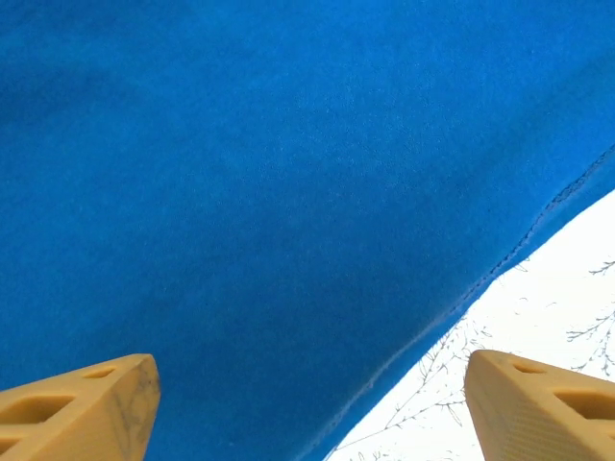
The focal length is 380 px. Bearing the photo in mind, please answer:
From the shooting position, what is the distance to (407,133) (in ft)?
0.36

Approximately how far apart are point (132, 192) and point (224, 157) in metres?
0.03

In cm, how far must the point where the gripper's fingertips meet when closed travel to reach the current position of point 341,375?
2.4

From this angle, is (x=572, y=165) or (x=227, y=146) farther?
(x=572, y=165)

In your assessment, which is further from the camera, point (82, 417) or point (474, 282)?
point (474, 282)

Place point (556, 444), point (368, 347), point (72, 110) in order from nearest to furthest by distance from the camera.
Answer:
point (556, 444) < point (72, 110) < point (368, 347)

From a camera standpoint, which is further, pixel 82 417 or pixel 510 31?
pixel 510 31

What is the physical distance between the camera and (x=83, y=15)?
0.09 meters

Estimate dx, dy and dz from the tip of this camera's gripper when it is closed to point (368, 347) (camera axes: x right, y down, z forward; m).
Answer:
(0.018, 0.001, 0.022)

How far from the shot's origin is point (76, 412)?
6.5 cm

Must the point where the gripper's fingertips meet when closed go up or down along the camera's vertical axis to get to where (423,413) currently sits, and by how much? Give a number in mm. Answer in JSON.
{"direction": "down", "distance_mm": 27}

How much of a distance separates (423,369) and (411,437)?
0.079 ft

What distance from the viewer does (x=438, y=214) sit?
11.4cm

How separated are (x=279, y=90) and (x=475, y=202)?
0.07 metres

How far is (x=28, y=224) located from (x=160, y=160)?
0.120 ft

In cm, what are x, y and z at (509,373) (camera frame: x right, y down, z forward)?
(4.2, 2.9, 7.7)

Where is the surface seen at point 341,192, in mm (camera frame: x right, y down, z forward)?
(11, -11, 109)

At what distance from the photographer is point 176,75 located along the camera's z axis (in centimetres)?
9.7

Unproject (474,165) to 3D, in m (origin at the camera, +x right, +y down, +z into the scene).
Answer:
(0.052, -0.020, 0.115)

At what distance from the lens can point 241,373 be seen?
110 mm

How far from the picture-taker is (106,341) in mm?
101

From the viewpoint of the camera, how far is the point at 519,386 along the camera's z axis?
72 millimetres

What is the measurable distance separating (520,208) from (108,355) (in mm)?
131

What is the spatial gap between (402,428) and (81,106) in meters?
0.14

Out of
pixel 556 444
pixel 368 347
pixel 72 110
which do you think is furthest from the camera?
pixel 368 347

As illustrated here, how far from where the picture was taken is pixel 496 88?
0.12 m

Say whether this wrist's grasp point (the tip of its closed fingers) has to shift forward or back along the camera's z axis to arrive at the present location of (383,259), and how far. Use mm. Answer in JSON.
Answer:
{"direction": "forward", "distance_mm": 20}
